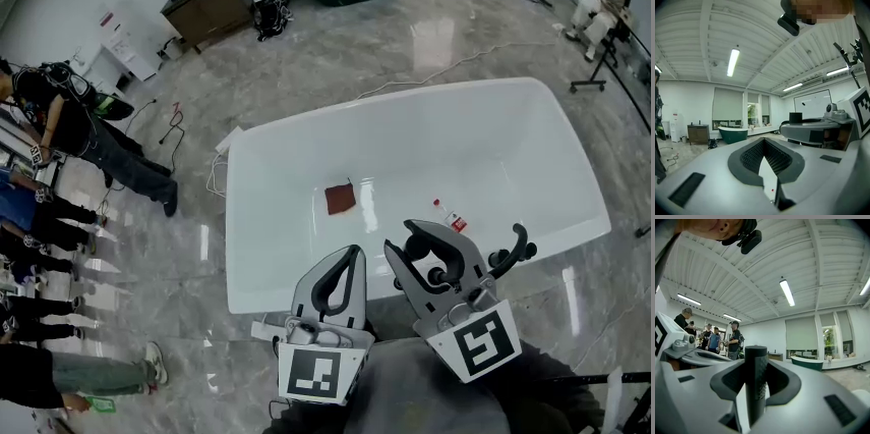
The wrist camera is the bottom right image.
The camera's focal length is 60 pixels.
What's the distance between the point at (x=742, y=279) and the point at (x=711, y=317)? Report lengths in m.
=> About 3.769 m
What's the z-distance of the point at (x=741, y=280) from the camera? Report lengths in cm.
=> About 140.4 cm
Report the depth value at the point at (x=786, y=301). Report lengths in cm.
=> About 251.0 cm
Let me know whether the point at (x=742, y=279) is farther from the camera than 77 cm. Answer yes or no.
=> Yes
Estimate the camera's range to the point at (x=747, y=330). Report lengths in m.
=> About 4.657 m
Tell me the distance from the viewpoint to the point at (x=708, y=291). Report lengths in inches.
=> About 69.4 in
